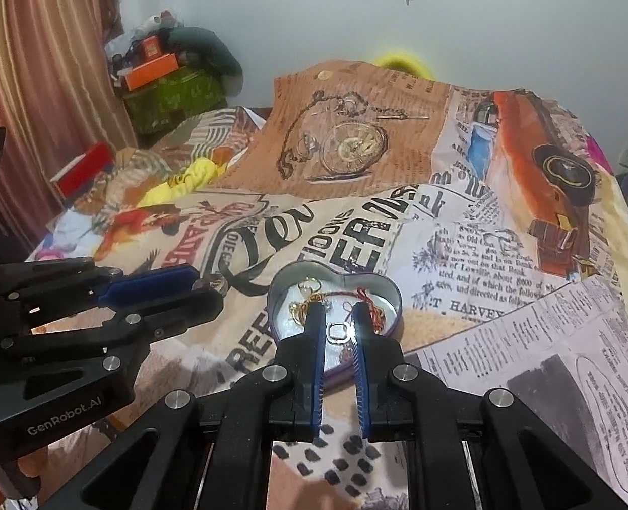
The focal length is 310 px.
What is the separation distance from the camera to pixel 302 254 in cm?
29.4

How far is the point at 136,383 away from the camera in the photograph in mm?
214

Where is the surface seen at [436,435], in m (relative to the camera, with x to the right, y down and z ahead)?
(0.026, 0.040, 0.056)

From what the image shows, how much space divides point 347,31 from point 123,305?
4.813ft

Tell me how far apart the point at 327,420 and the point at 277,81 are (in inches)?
28.14

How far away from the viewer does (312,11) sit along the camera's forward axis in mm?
1120

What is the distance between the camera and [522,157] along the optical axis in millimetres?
478

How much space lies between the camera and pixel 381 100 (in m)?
0.560

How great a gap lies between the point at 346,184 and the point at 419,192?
14.7 cm

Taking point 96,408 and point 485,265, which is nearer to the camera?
point 96,408

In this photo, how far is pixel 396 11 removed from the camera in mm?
985

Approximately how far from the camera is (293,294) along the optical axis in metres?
0.242

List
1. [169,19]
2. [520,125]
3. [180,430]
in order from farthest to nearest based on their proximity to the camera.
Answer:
[169,19] > [520,125] > [180,430]

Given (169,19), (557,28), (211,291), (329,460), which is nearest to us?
(211,291)

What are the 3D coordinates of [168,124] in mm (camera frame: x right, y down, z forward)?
(-767, -663, 1385)

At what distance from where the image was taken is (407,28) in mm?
1027

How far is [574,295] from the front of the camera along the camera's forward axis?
0.211 meters

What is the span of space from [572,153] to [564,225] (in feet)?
0.625

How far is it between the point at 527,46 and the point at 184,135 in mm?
1442

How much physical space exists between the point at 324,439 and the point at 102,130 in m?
1.939

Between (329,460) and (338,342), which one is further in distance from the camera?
(338,342)

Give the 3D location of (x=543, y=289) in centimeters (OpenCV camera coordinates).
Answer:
(20.5, 3.5, 22.3)

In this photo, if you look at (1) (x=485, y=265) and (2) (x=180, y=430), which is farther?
(1) (x=485, y=265)
